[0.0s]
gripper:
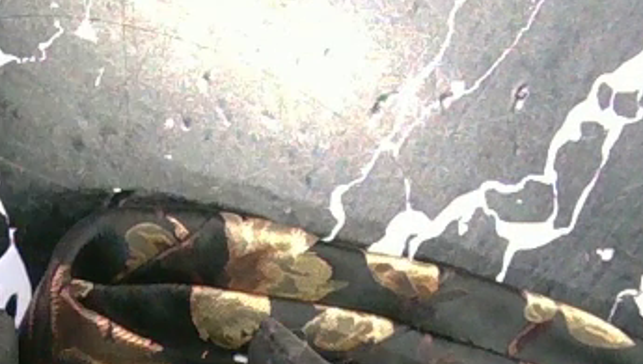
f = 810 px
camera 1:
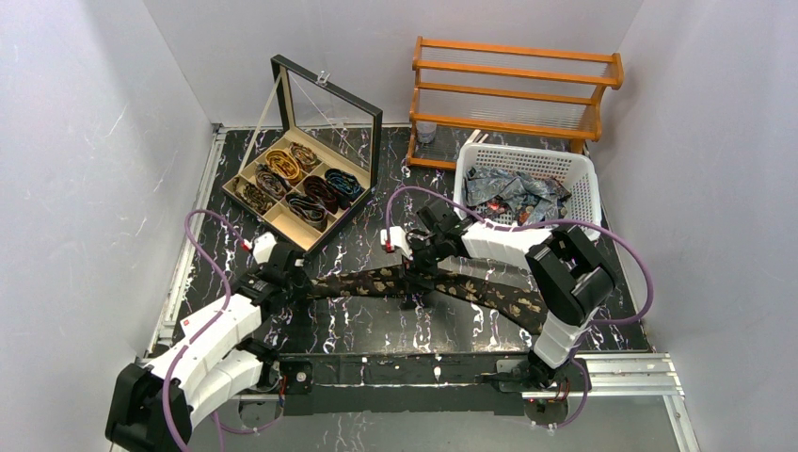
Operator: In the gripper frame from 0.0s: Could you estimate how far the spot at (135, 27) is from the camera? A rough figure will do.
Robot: Approximately 16 centimetres.
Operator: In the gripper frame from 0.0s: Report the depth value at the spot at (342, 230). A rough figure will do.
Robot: That's 19 centimetres.
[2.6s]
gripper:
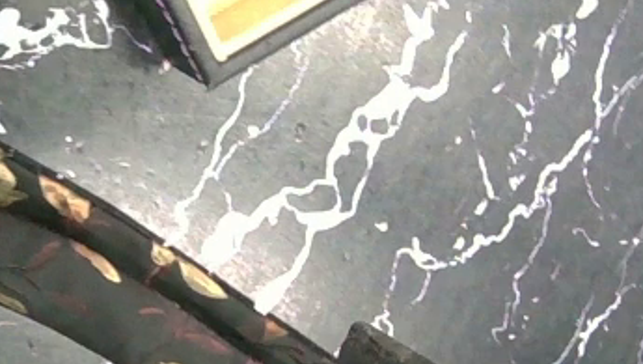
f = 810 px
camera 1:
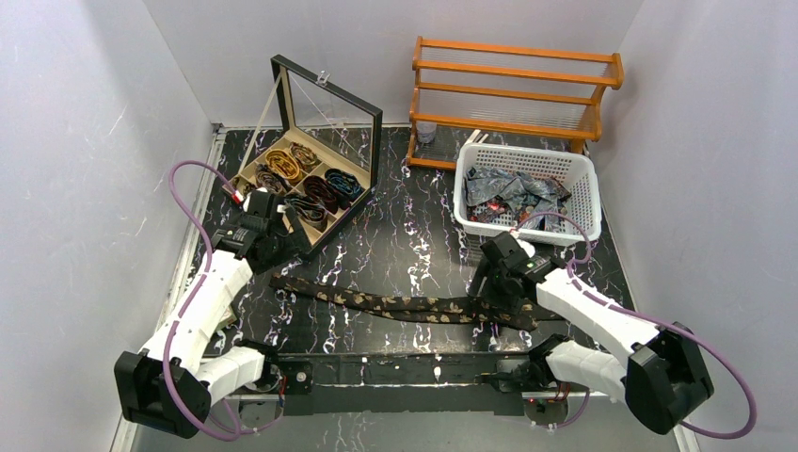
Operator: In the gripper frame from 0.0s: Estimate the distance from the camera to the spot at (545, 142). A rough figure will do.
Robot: Around 20 centimetres.
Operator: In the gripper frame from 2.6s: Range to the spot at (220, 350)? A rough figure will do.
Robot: Depth: 26 centimetres.
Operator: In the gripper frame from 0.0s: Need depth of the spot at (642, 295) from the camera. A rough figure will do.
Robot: It's about 22 centimetres away.
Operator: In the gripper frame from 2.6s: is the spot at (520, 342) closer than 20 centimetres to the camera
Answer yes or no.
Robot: no
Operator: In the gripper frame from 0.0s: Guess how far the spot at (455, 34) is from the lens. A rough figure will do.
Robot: It's roughly 19 centimetres from the lens.
